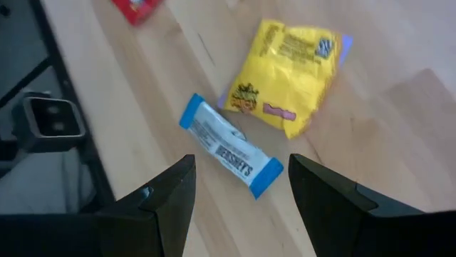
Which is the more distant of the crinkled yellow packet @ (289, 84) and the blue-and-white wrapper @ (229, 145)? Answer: The blue-and-white wrapper.
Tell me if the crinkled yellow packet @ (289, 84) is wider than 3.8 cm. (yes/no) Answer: Yes.
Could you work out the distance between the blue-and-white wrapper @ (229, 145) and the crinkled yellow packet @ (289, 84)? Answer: About 61 mm.
